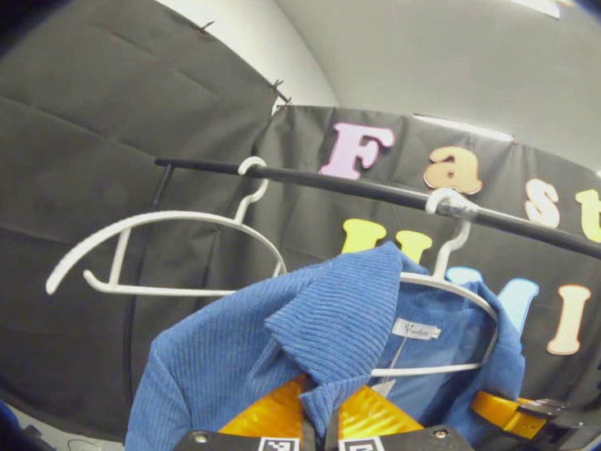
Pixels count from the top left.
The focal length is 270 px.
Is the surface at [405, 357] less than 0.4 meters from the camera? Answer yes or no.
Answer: yes
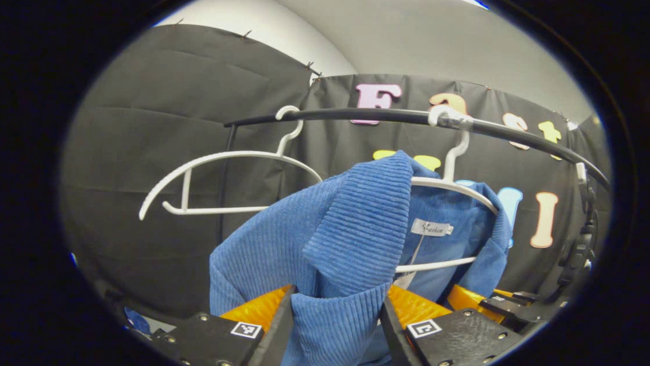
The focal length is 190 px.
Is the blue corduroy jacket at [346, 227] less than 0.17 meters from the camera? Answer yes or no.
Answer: yes
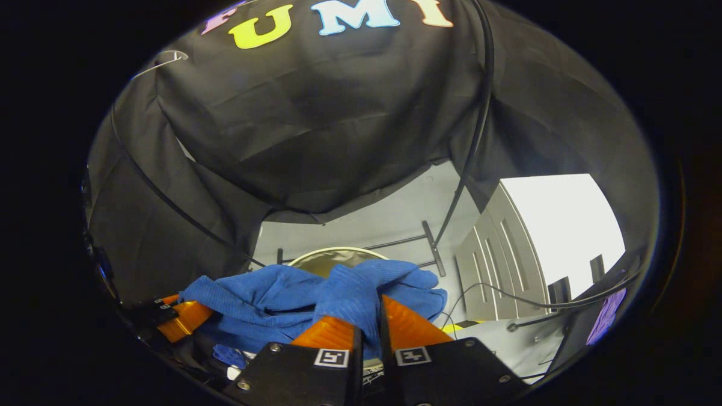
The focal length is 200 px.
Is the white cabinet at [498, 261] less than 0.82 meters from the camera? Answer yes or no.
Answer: yes
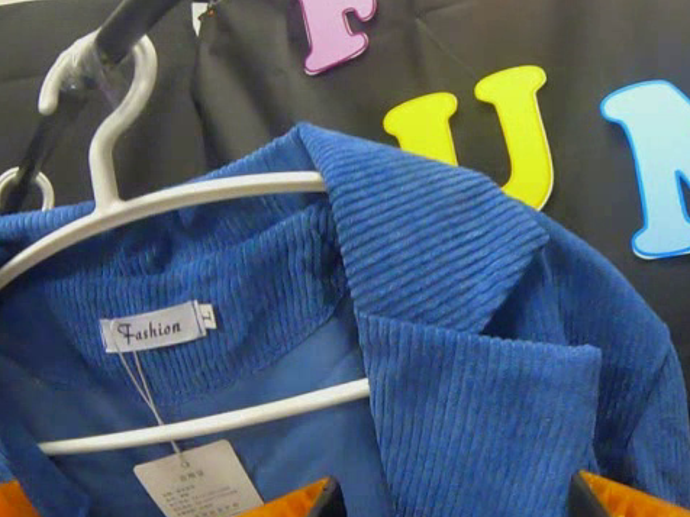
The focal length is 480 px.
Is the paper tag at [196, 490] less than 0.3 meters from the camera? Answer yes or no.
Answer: yes
